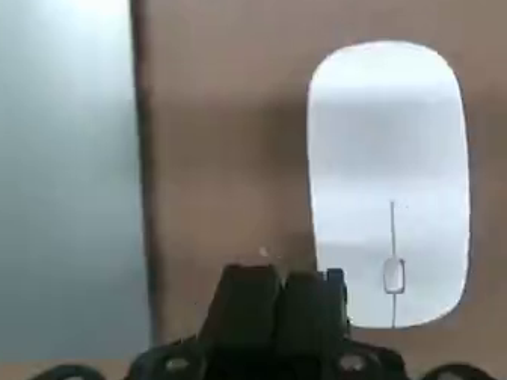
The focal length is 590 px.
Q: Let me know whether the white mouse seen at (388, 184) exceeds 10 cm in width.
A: No
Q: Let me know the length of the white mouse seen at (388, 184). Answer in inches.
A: About 4.3 in
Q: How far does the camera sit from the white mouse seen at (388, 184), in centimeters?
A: About 21.4 cm
